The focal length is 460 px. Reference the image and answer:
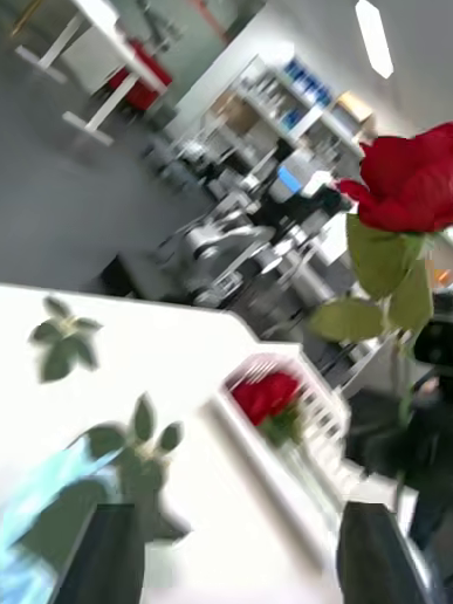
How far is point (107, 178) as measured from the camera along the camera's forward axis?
3878 mm

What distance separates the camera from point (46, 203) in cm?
273.2

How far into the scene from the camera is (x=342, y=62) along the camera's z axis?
5.90 meters

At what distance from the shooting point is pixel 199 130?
625.2cm

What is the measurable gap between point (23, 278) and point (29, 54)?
3.94m

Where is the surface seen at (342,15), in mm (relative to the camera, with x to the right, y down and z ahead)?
(1312, -3256, 5026)

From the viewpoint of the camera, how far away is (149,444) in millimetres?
581

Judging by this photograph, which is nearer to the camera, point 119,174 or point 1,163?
point 1,163

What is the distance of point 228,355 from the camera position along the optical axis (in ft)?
3.26

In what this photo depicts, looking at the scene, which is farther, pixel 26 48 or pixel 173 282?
pixel 26 48

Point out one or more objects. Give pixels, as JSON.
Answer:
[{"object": "red rose", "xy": [417, 177]}]

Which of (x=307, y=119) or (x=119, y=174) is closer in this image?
(x=119, y=174)

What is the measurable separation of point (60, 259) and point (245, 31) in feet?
16.25

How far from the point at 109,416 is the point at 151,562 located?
176mm

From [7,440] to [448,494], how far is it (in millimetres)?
380

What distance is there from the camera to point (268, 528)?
64.9cm

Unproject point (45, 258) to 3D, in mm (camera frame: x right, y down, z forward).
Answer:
(-899, -220, 2303)

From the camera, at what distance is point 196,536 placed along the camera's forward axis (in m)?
0.54
